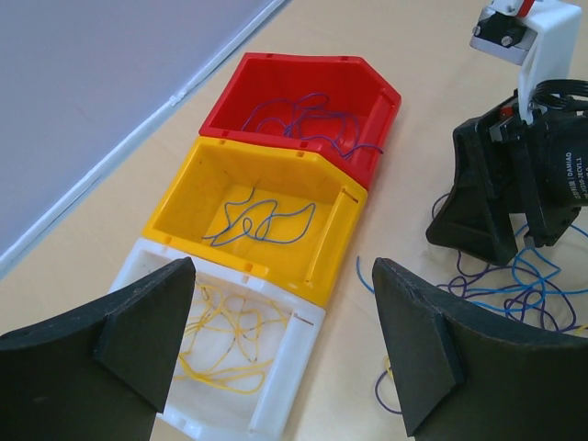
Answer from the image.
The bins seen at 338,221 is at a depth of 12.9 in.
